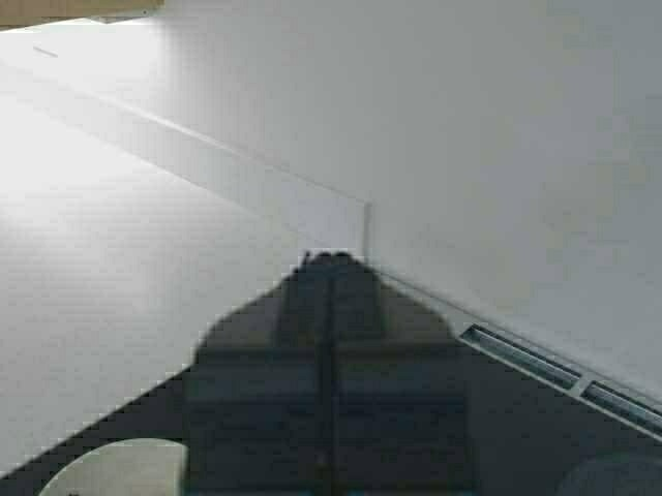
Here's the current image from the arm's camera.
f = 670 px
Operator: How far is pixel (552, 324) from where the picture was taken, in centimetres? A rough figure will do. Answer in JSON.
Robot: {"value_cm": 83}
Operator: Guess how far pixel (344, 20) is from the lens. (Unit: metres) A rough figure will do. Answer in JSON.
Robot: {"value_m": 0.87}
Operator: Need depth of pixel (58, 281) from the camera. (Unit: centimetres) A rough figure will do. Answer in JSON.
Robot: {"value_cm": 91}
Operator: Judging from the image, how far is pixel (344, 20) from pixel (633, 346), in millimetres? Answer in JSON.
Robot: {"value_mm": 543}
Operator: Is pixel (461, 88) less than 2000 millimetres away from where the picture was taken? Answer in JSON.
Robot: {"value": true}
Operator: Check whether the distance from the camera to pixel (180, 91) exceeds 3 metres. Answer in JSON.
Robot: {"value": false}
